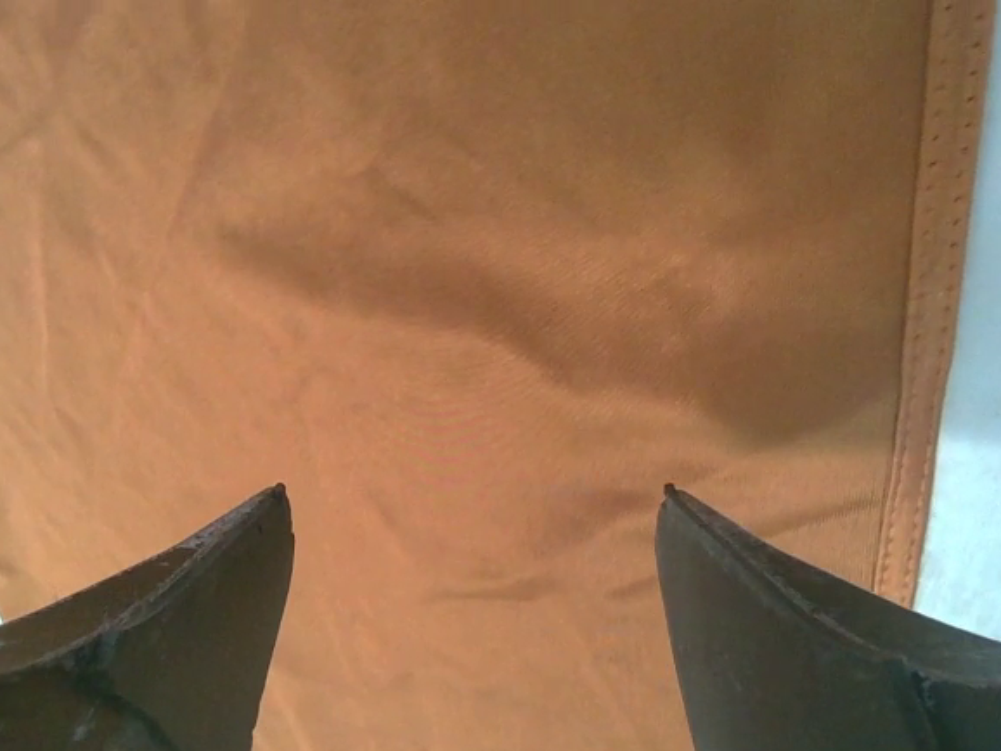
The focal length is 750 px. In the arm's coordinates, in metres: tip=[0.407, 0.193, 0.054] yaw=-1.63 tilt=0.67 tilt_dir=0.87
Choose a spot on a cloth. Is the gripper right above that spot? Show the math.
Cloth: at (466, 263)
Spot straight below the gripper: (567, 413)
Gap right in the picture: about -0.028 m
Gap up in the picture: about 0.033 m
Picture right, in the arm's axes = (cos(yaw), sin(yaw)) = (cos(-1.63), sin(-1.63)) = (-0.059, -0.998)
Picture up, in the arm's axes = (-sin(yaw), cos(yaw)) = (0.998, -0.059)
Move = gap right * picture right + gap up * picture up = -0.028 * (-0.059, -0.998) + 0.033 * (0.998, -0.059) = (0.035, 0.026) m
Goal = tip + move = (0.407, 0.193) + (0.035, 0.026) = (0.442, 0.219) m
Distance to move = sqrt(0.035^2 + 0.026^2) = 0.044 m
Lined up (within 0.02 m)? 0.044 >= 0.02, so no
